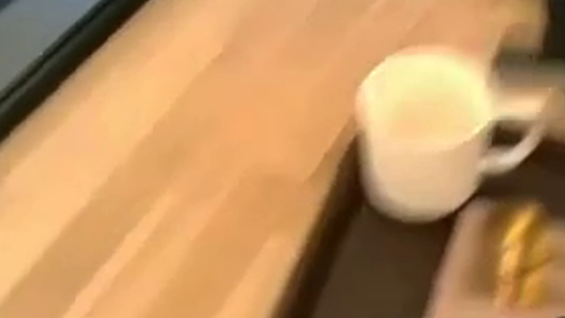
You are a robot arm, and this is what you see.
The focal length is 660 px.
Say how far the surface at (135, 9) is from the surface at (435, 235). [mm] Leave out the unit.
Answer: 365
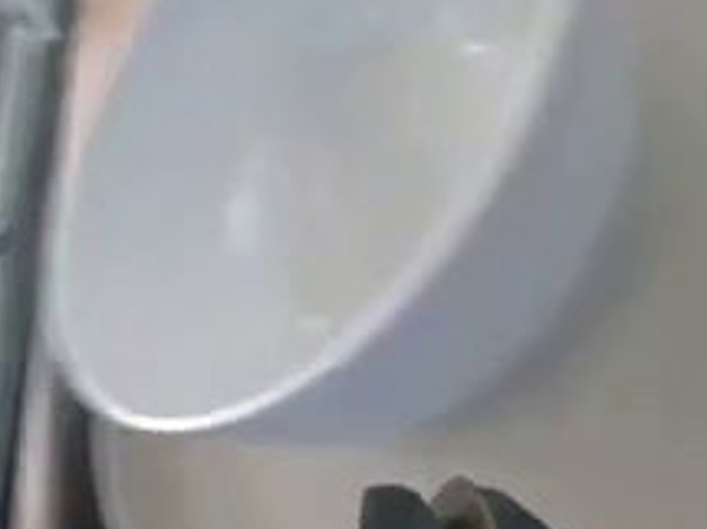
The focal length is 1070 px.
Say how far the surface at (383, 514) is from the surface at (458, 93). [mm] Leave out the unit.
Answer: 177
